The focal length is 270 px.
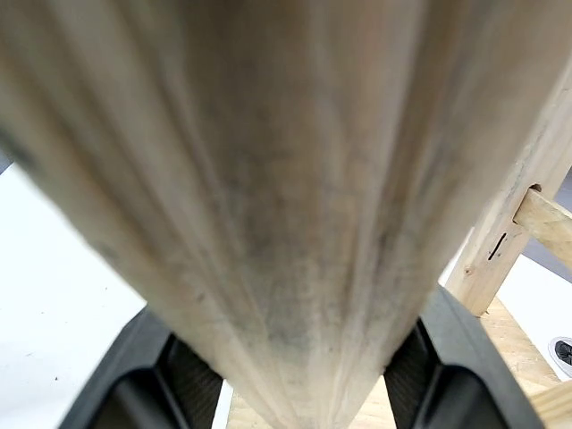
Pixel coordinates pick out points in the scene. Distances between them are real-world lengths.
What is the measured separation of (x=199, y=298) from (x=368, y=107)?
6.4 cm

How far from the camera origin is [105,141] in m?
0.061

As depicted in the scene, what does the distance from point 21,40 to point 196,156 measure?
0.049 m

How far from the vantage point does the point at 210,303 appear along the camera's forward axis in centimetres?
6.8

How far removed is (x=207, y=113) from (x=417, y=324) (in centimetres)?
7.7

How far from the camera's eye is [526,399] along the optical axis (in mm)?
57

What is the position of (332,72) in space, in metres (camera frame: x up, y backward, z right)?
(0.038, -0.066, 0.009)

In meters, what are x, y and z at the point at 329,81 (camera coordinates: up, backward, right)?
(0.036, -0.067, 0.008)

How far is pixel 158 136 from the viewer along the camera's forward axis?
6.8 centimetres

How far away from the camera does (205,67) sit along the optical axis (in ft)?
0.217

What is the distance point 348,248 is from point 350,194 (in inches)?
0.65

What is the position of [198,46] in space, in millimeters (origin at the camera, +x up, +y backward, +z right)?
(44, -66, -24)

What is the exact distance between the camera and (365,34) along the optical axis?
0.065 metres

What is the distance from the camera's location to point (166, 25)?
6.5 centimetres

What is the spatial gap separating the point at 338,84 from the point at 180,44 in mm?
39

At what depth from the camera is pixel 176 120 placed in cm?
6.8

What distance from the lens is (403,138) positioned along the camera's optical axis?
0.071 m
